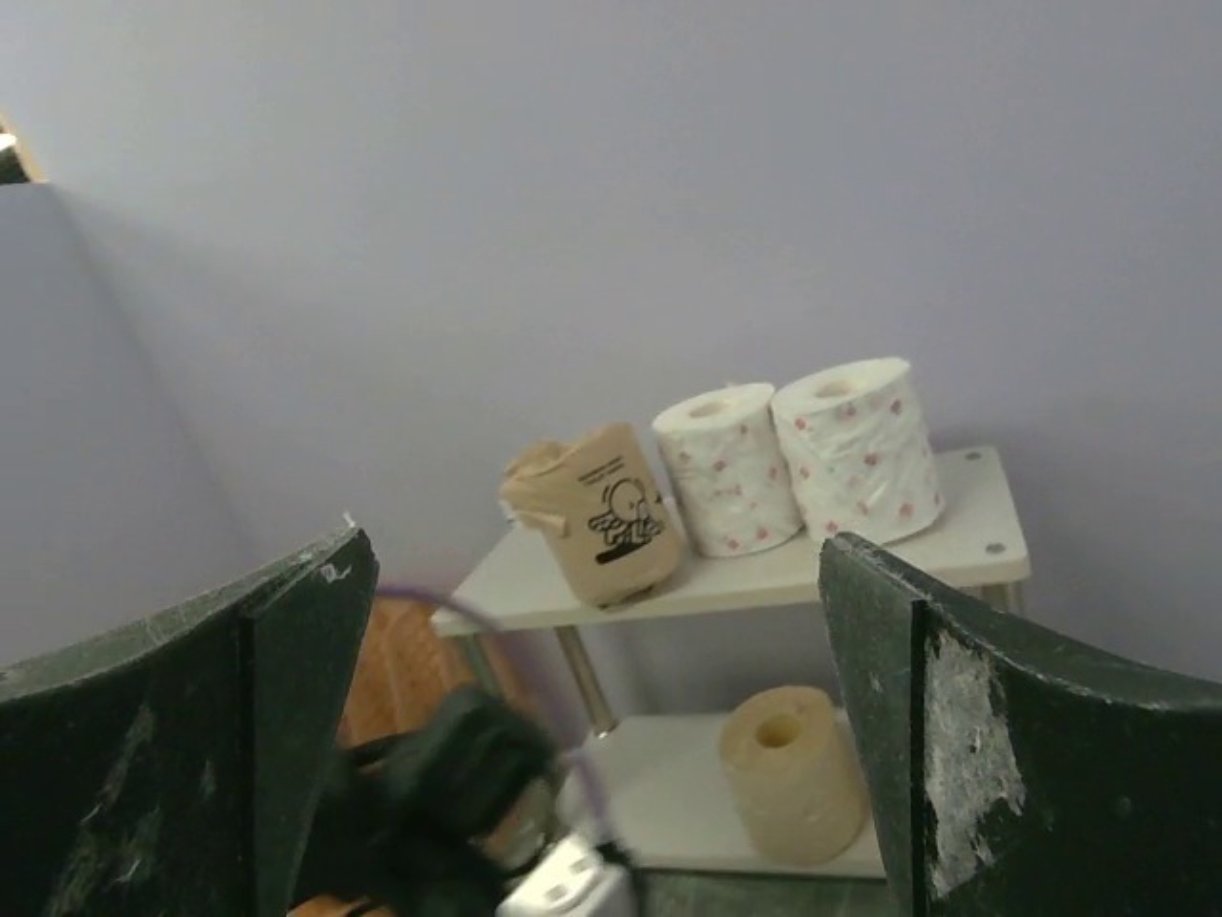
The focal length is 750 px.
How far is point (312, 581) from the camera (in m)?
0.121
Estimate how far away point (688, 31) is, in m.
0.649
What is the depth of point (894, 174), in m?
0.643
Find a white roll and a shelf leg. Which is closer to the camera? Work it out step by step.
White roll: pixel (722, 459), depth ≈ 58.5 cm
Shelf leg: pixel (600, 715), depth ≈ 90.6 cm
Depths: 58.5 < 90.6
Closer: white roll
